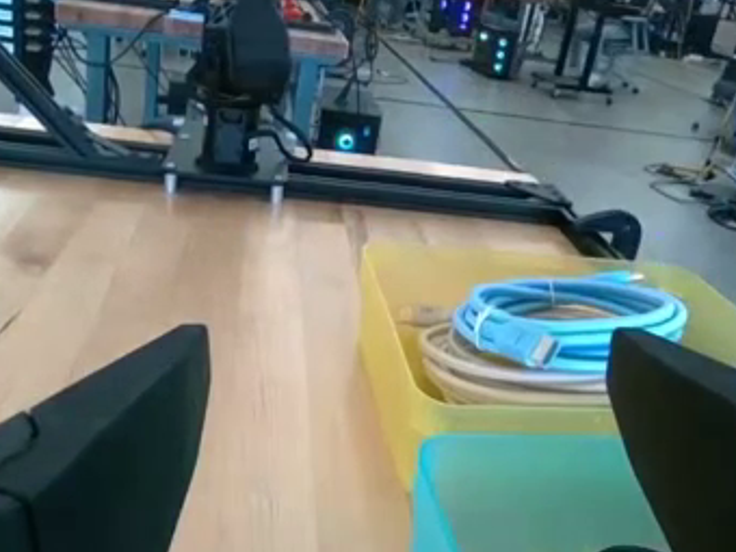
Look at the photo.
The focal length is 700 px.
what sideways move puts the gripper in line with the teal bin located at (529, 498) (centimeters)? 6.9 centimeters right
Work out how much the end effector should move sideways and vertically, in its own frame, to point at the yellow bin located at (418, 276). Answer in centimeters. 3.7 centimeters right / 14.5 centimeters down
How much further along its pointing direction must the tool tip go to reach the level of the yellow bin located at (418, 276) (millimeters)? 364 millimeters
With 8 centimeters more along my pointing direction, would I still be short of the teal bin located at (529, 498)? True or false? true
